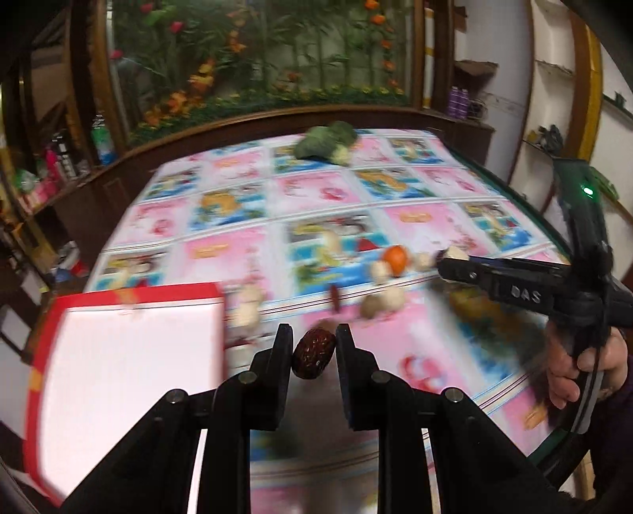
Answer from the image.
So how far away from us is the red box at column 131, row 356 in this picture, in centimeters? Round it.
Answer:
18 cm.
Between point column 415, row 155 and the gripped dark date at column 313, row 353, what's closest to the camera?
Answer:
The gripped dark date at column 313, row 353.
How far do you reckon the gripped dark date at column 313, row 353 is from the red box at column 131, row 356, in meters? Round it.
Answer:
0.20 m.
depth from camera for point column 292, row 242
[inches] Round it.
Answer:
12 in.
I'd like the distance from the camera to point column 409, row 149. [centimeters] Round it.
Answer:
53 cm.
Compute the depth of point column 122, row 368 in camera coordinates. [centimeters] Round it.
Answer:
17 cm.
